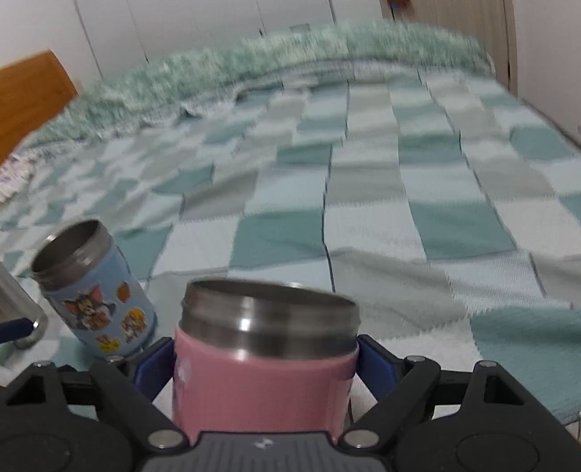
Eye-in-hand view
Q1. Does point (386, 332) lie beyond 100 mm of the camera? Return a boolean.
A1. True

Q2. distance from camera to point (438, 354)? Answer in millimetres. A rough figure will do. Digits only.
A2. 209

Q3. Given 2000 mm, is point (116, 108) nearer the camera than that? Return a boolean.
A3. True

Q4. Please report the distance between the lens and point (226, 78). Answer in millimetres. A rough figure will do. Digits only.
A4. 945

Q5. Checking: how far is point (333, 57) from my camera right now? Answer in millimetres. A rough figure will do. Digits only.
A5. 858

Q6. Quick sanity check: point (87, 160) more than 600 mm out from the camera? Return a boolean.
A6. True

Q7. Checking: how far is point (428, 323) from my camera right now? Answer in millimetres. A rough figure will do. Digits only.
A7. 230

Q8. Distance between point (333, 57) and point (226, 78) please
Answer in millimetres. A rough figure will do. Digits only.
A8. 331

